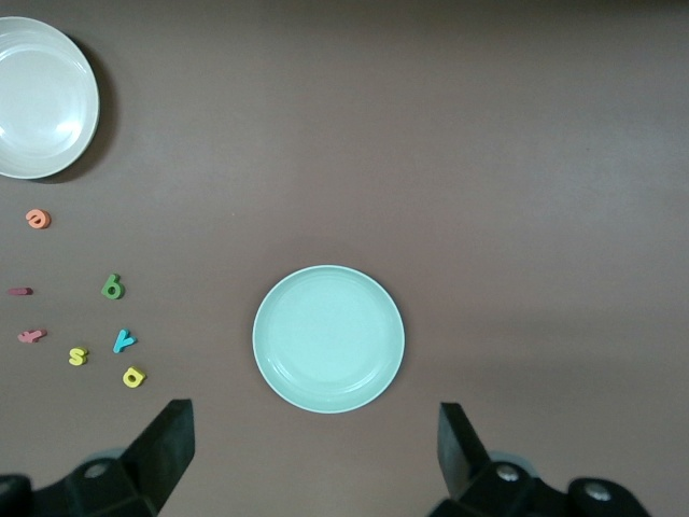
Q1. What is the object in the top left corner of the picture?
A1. A white plate

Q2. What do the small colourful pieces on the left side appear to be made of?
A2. Plastic or foam

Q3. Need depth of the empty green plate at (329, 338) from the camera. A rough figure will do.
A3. 561 mm

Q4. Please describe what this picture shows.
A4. The picture shows a mint green plate, part of a white plate and several small colourful letter-shaped pieces on a plain greyish-brown surface, with two black gripper fingers visible at the bottom edge.

